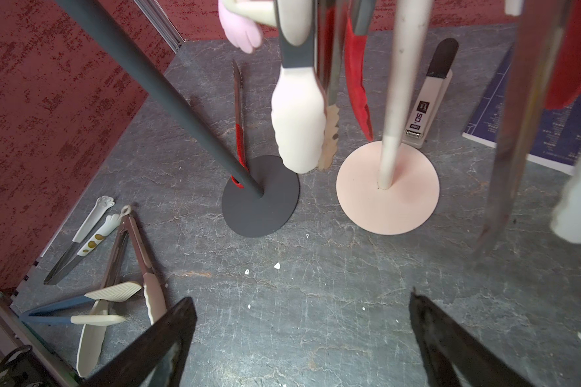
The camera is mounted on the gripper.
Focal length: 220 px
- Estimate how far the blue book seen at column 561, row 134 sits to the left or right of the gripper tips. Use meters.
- 0.329 meters to the right
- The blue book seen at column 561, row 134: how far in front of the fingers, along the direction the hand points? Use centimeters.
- 21.7 centimeters
